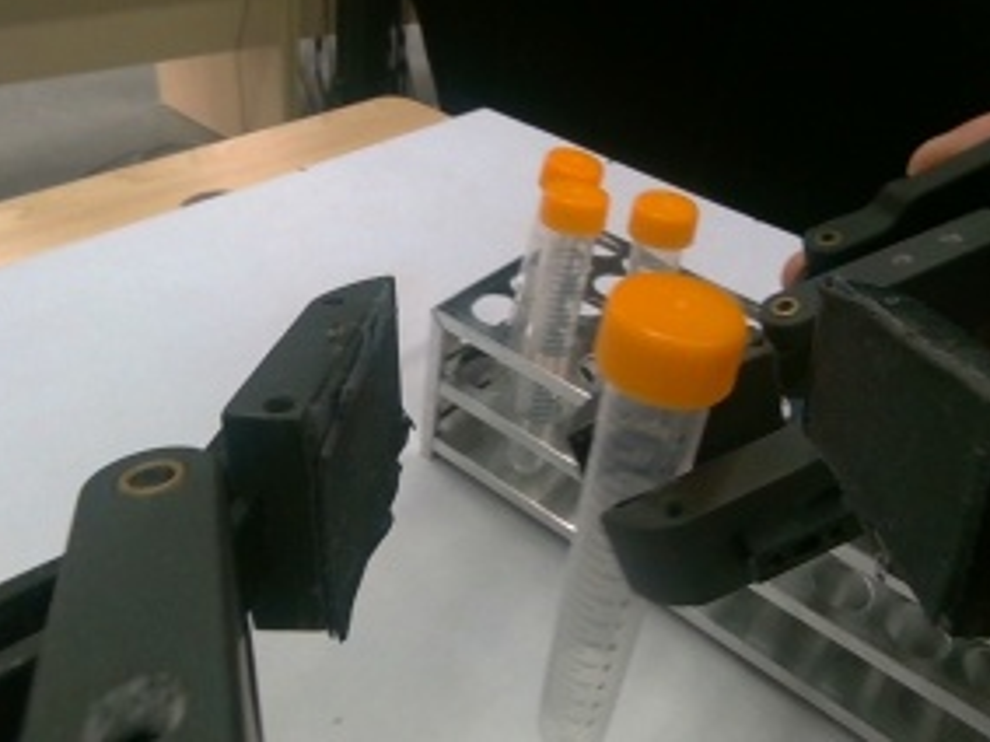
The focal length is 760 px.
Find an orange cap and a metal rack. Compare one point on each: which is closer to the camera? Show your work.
Orange cap: pixel (669, 341), depth ≈ 10.5 cm
Metal rack: pixel (830, 628), depth ≈ 21.3 cm
Comparison: 10.5 < 21.3
Closer to the camera: orange cap
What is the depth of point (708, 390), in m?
0.109
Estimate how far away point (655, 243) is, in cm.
23.4
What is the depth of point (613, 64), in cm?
124.1
